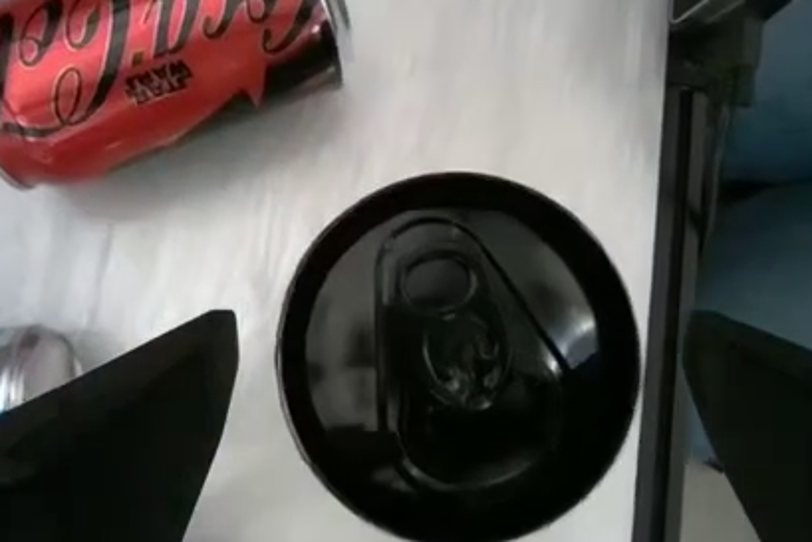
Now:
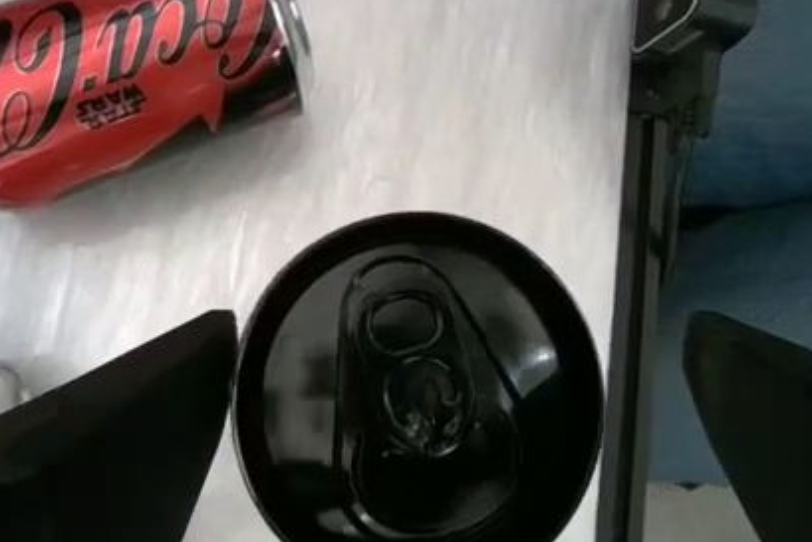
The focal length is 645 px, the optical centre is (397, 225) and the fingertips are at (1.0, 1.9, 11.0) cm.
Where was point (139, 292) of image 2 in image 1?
[184, 267]
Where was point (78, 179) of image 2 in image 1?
[126, 154]
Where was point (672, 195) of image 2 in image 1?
[711, 169]
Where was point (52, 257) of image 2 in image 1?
[100, 232]
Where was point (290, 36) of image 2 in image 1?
[331, 10]
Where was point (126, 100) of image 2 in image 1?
[172, 75]
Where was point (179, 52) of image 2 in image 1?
[223, 27]
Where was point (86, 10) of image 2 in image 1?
out of view
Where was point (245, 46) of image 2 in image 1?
[287, 21]
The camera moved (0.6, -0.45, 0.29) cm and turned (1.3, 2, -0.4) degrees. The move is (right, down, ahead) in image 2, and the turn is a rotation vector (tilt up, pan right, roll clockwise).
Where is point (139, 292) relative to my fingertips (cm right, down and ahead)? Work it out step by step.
Match in image 1: (184, 267)
Lens distortion: small
Corrected for the turn = (184, 267) rotated by (-1.3, -2, 0.4) degrees = (158, 281)
Shift in x = 158 - 139 = 19 px
Pixels from centre = 158 - 397 = -239 px
Depth = (focal length * move right - pixels from centre * move ahead) / shift = (645 * 0.6 - (-239) * 0.29) / 19 = (387 - (-69.31)) / 19 = 456.31 / 19 = 24.0 cm
Right of the camera = (x - centre x) * depth / focal length = (139 - 397) * 24.0 / 645 = -9.6 cm
Down from the camera = (y - centre y) * depth / focal length = (292 - 225) * 24.0 / 645 = 2.5 cm
From the fingertips = (right, down, depth) - fingertips = (-9.6, 2.5, 24.0) - (1.0, 1.9, 11.0) = (-10.6, 0.6, 13.0) cm
If I closed now, would that point be between the fingertips? no
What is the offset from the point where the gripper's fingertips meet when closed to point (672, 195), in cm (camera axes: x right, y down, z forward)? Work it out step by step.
Match in image 1: (711, 169)
Lens distortion: small, but there's too little parallax to triangulate reliably
Estimated depth: about 26.6 cm
Right of the camera = (x - centre x) * depth / focal length = (672 - 397) * 26.6 / 645 = 11.3 cm
Down from the camera = (y - centre y) * depth / focal length = (195 - 225) * 26.6 / 645 = -1.2 cm
From the fingertips = (right, down, depth) - fingertips = (11.3, -1.2, 26.6) - (1.0, 1.9, 11.0) = (10.3, -3.1, 15.6) cm
If I closed now, would that point be between the fingertips? no
